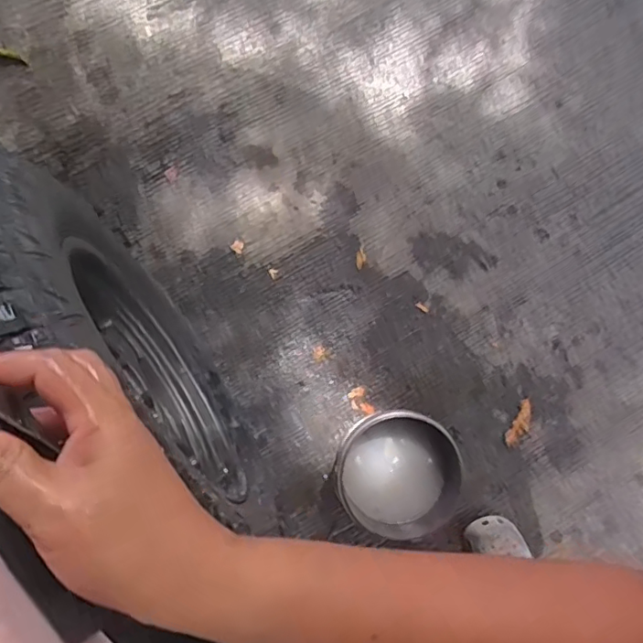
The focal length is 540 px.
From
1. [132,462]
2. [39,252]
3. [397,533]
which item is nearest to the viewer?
[132,462]

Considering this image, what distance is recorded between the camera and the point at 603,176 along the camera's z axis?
131.7 centimetres

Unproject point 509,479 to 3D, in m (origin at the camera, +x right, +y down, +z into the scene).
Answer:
(0.429, 0.360, 1.240)

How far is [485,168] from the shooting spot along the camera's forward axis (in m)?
1.274

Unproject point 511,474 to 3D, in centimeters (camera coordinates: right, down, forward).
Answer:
(43.3, 34.8, 124.1)

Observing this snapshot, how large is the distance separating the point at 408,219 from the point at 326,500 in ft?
2.189

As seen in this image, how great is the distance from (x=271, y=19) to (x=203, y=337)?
2.524 feet

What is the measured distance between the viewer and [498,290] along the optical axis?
1.273 metres

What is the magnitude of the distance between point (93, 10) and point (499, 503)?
4.792 ft

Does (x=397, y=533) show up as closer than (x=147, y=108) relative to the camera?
Yes

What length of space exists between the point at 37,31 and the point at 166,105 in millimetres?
339

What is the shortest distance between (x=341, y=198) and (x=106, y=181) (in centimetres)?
53.8

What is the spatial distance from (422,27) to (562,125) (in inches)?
16.25

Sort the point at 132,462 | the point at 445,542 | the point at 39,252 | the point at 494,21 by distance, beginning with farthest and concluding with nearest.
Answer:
the point at 494,21
the point at 445,542
the point at 39,252
the point at 132,462

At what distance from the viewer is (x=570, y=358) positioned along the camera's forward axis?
1271mm

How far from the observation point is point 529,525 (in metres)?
1.225

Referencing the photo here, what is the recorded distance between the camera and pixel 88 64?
1.246 m

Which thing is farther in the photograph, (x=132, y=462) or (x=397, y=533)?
(x=397, y=533)

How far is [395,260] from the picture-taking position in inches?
49.91

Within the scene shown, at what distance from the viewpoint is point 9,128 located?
122.7 cm

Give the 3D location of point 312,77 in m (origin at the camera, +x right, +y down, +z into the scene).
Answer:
(-0.022, -0.576, 1.285)

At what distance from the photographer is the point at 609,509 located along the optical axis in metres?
1.234

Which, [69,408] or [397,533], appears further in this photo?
[397,533]
